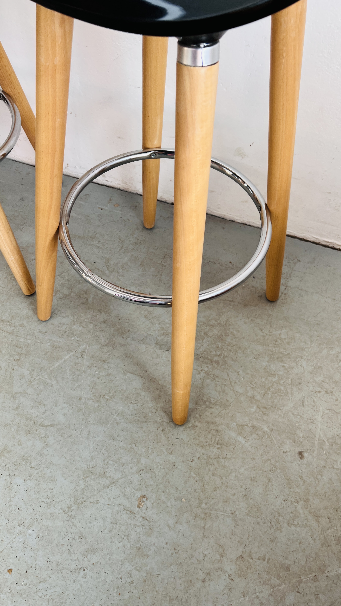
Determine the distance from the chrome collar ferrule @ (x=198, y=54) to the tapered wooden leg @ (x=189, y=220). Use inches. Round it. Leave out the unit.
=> 9
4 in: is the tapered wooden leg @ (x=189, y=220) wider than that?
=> no
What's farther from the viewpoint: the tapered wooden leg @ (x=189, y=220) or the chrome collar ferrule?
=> tapered wooden leg
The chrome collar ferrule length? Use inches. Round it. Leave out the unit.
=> 2
